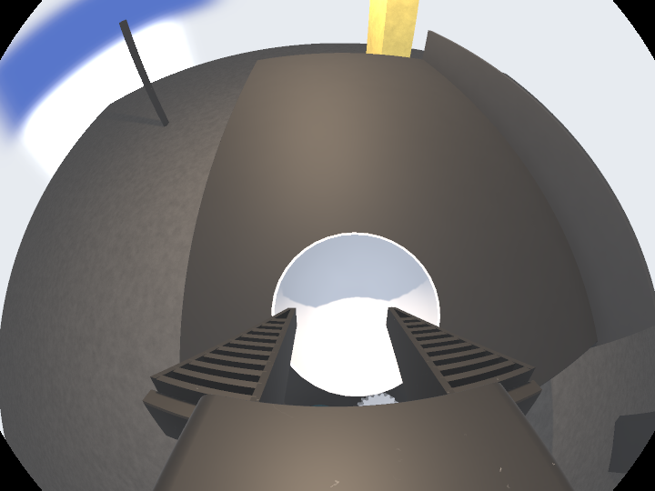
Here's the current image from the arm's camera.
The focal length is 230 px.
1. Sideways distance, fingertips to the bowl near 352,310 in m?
0.023 metres right
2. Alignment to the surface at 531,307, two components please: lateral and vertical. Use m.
0.327 metres right, 0.102 metres down
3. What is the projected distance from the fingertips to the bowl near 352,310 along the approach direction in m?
0.157 metres
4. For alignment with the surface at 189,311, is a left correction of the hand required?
yes
